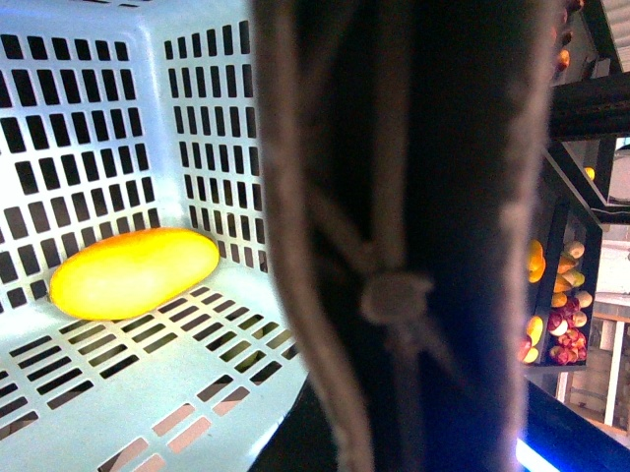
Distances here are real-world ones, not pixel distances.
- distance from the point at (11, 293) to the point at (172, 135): 6.1 in.
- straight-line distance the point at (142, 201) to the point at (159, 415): 6.1 in.
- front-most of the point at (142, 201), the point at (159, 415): The point at (159, 415).
